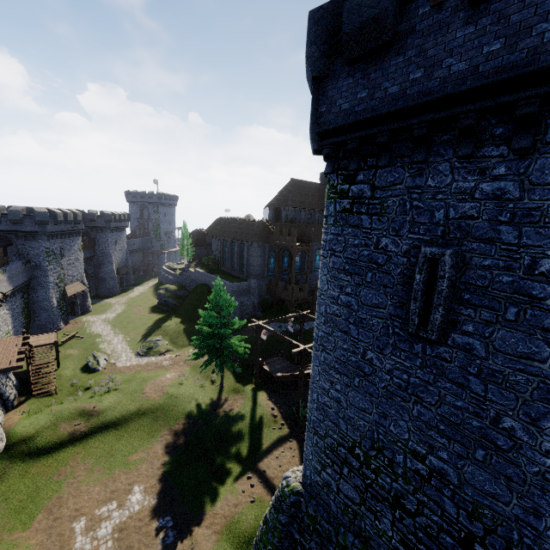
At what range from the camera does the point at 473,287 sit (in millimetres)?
6445

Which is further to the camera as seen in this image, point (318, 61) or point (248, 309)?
point (248, 309)

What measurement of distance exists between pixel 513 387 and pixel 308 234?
35.6 metres

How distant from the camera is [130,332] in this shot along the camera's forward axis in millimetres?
41000

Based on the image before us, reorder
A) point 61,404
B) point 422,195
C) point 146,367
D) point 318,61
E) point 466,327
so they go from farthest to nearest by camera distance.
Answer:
point 146,367, point 61,404, point 318,61, point 422,195, point 466,327

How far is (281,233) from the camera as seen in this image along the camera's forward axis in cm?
4606

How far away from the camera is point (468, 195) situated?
20.9ft

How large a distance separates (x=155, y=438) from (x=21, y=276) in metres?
29.3

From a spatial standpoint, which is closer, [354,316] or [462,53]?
[462,53]

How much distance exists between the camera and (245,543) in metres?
14.5

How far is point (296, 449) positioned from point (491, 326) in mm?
18573

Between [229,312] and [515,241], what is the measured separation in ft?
70.4

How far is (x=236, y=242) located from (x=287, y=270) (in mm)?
9978

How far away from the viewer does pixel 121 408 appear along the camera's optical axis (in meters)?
23.7

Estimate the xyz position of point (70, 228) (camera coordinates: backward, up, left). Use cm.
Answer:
(-4241, 722, 3161)

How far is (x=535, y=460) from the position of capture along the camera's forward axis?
5816 mm

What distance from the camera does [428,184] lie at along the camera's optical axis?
23.0 ft

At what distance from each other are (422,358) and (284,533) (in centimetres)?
1061

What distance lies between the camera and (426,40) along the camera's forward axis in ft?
20.8

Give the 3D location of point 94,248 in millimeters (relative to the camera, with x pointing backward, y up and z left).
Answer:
(-56469, 5382, 37146)

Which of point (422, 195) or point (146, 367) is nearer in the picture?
point (422, 195)

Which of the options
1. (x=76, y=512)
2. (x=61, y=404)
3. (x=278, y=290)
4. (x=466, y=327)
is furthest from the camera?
(x=278, y=290)

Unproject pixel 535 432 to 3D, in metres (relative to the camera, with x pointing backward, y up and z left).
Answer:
(-5.78, -3.31, -5.48)
